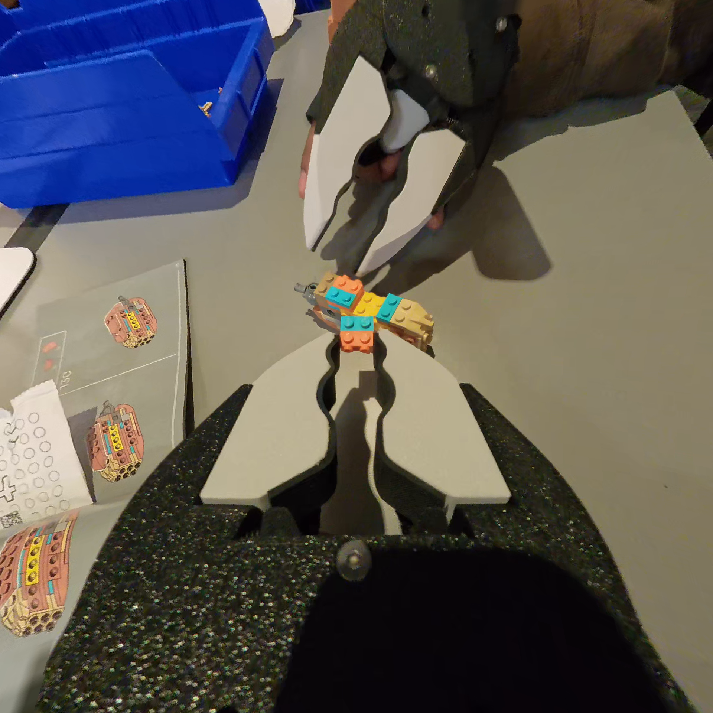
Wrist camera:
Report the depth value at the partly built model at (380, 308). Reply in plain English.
The partly built model at (380, 308) sits 16.1 cm from the camera.

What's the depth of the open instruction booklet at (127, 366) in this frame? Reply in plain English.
From the viewpoint of this photo, the open instruction booklet at (127, 366) is 21.2 cm away.

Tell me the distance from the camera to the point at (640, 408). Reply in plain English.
The depth at the point at (640, 408) is 15.4 cm.

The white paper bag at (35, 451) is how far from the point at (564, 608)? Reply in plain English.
Measured point to point, the point at (564, 608) and the white paper bag at (35, 451) are 24.6 cm apart.

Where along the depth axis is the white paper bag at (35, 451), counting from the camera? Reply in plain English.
The range from the camera to the white paper bag at (35, 451) is 16.9 cm.

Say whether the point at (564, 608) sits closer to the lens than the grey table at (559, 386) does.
Yep.

